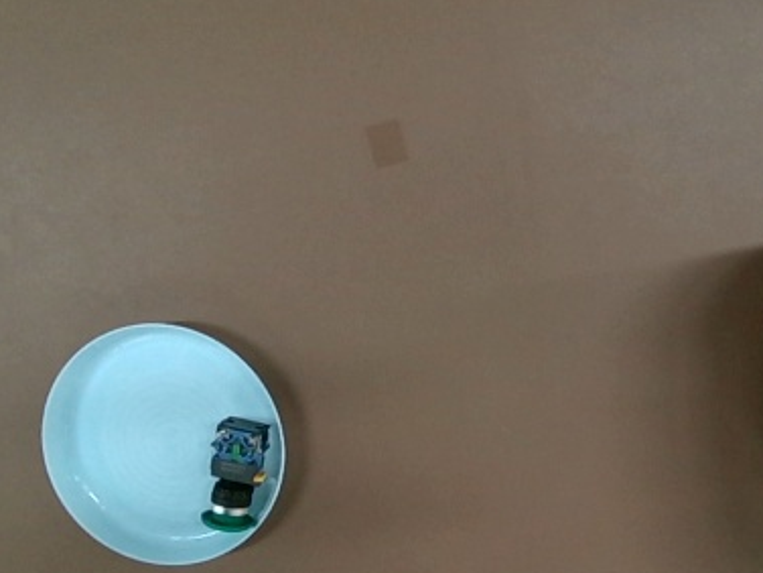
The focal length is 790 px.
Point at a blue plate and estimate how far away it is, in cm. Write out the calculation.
Location: (120, 446)
Edge pixels: (75, 355), (253, 533)
Size in pixels = √((253 - 75)² + (533 - 355)²) = 252 px
Actual size ≈ 18.6 cm
Distance from the camera = focal length × actual size / size in pixels = 790 × 18.6 / 252 = 58.3 cm
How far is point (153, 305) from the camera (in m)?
0.58
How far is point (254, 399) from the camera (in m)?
0.58
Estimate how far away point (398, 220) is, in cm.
55.9
